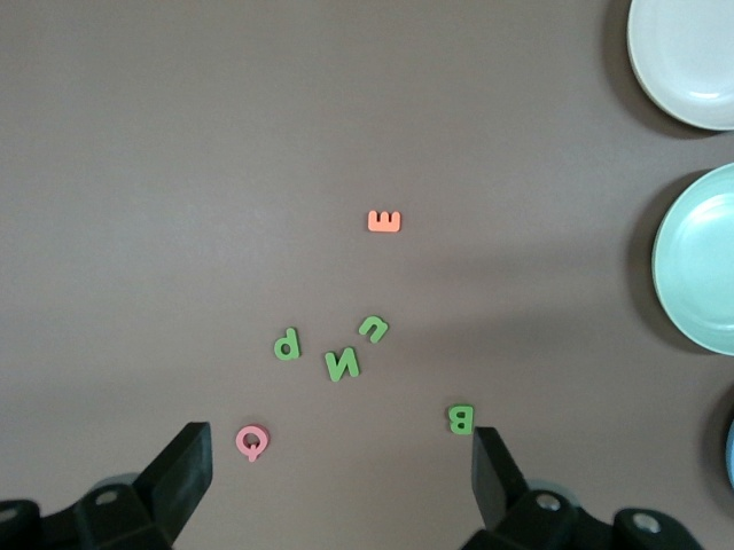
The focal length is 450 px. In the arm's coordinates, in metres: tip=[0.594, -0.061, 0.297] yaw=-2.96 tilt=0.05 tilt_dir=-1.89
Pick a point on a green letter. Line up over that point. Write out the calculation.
Green letter: pixel (348, 361)
Where the gripper would land: (354, 326)
Offset right in the picture ~ -0.007 m
Offset up in the picture ~ -0.035 m
Picture right, in the arm's axes = (cos(yaw), sin(yaw)) = (cos(-2.96), sin(-2.96)) = (-0.984, -0.181)
Picture up, in the arm's axes = (-sin(yaw), cos(yaw)) = (0.181, -0.984)
Move = offset right * picture right + offset up * picture up = -0.007 * (-0.984, -0.181) + (-0.035) * (0.181, -0.984) = (0.001, 0.036) m
New position = tip + move = (0.594, -0.061) + (0.001, 0.036) = (0.595, -0.025) m
Length of the move = sqrt(0.001**2 + 0.036**2) = 0.036 m
Lined up to begin with (within 0.02 m)? 0.036 >= 0.02, so no
